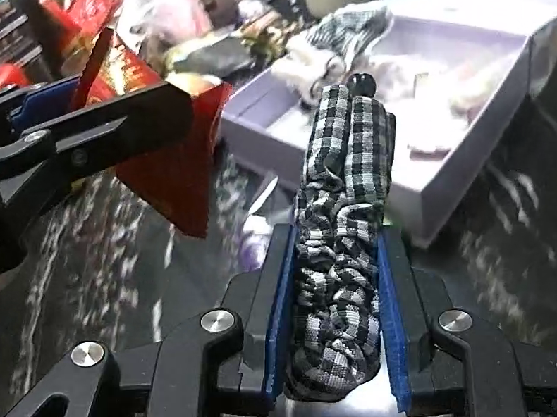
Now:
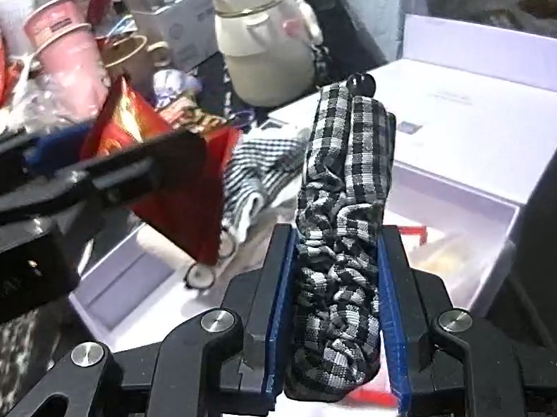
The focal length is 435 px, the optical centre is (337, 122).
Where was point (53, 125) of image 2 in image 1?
[162, 32]
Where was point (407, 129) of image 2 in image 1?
[449, 10]
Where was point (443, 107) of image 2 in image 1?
[471, 4]
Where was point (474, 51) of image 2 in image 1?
out of view
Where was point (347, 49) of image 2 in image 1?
out of view
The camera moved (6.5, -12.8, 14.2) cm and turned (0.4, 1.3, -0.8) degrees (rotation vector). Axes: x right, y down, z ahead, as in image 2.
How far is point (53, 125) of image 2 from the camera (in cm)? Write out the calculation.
In image 1: (162, 32)
Lens distortion: too large to triangulate
Depth by eye ≈ 41.1 cm
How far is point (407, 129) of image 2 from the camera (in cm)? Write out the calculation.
In image 1: (449, 10)
Lens distortion: too large to triangulate
Depth by eye ≈ 33.2 cm
